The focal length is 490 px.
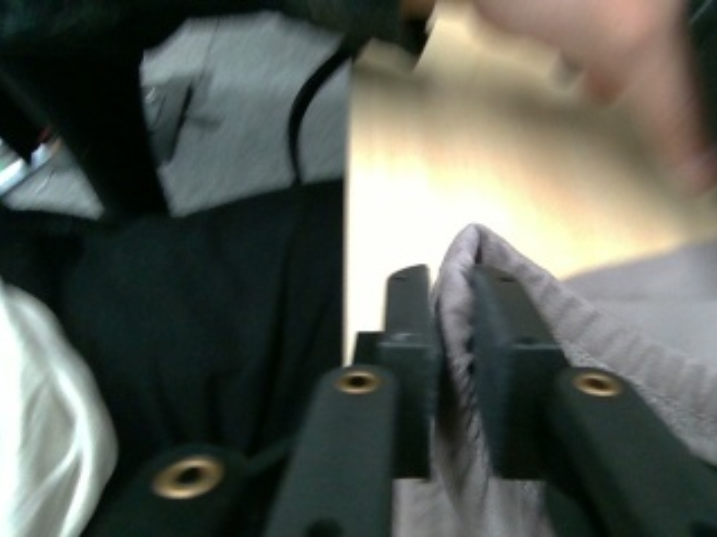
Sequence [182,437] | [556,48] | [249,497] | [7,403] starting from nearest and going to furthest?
1. [249,497]
2. [556,48]
3. [7,403]
4. [182,437]

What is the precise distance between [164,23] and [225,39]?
1334mm

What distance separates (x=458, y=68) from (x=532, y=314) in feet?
0.761

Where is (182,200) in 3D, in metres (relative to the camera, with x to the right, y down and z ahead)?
(-0.401, -0.157, 1.157)

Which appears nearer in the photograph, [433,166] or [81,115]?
[433,166]

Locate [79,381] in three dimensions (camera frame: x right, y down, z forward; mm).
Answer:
(-142, 58, 262)

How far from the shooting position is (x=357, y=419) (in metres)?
0.061

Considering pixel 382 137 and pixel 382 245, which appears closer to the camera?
pixel 382 245

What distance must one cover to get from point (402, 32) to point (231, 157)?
3.443 feet

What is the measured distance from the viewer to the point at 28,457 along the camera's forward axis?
23.0cm

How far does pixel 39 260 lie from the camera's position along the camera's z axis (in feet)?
1.021

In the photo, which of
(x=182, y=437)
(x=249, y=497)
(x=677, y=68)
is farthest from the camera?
(x=182, y=437)

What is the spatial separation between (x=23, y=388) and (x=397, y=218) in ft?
0.627

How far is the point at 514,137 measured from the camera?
24.2cm

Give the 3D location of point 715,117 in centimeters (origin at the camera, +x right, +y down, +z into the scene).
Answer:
(11.2, -4.8, 14.3)

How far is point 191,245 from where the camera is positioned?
1.075 feet

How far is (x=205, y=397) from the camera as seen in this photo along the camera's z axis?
29.2 centimetres

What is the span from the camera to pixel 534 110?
251 mm

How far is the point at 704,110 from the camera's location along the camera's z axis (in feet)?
0.478

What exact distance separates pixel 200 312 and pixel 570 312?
0.227 metres

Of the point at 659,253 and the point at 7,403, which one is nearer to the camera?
the point at 659,253

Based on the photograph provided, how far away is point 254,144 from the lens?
122.7 cm

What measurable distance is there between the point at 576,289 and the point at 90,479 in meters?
0.243
